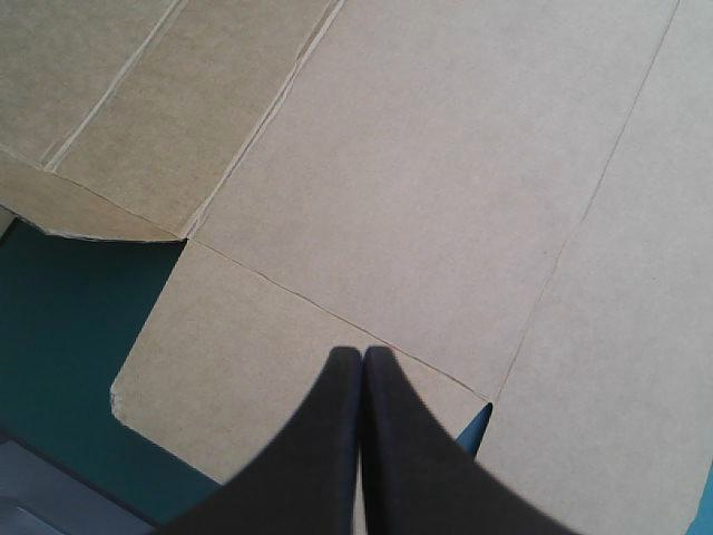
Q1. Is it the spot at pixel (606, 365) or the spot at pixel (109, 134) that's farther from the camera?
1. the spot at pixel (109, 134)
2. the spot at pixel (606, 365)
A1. 1

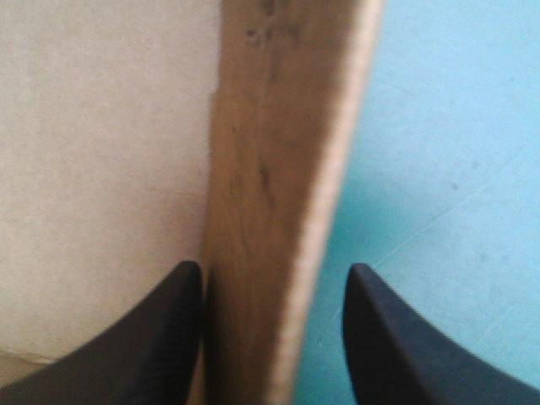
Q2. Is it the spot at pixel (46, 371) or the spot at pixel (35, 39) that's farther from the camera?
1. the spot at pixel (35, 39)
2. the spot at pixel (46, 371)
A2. 1

